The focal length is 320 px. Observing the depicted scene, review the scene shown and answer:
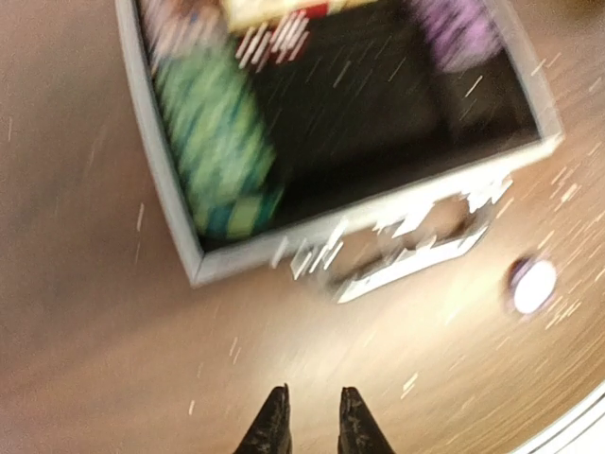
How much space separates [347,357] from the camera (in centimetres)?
17.9

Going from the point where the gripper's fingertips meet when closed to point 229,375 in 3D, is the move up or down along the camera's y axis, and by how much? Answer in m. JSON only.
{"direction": "down", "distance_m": 0.033}

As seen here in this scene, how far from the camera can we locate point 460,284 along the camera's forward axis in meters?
0.18

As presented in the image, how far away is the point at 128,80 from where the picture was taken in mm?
164

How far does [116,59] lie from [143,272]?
0.470ft

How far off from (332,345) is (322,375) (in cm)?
2.1

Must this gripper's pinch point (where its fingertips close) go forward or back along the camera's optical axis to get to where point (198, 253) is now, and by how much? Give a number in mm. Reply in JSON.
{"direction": "forward", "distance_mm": 47}

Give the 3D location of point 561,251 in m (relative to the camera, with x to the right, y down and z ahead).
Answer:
(0.176, 0.010, 0.175)

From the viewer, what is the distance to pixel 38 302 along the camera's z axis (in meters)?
0.17

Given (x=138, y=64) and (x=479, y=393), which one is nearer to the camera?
(x=138, y=64)

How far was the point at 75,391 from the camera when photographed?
181mm

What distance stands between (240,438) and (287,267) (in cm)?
12.5

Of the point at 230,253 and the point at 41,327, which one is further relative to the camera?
the point at 41,327

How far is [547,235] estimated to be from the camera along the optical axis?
17.4cm

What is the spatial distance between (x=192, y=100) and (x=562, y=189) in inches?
9.21

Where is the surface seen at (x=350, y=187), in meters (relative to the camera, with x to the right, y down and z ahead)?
(0.019, -0.024, 0.153)

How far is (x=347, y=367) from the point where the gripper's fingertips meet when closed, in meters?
0.09

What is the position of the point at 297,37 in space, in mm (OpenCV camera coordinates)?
(-7, -107, 149)

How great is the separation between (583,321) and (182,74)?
311 millimetres

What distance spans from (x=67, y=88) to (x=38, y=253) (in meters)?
0.12

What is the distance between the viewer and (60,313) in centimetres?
17.6

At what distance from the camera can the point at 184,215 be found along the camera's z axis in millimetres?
138

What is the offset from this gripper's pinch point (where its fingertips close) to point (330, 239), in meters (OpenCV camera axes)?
(0.008, -0.052, 0.050)

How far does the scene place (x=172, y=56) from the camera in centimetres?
12.3

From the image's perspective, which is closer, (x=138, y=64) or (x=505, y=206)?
(x=138, y=64)
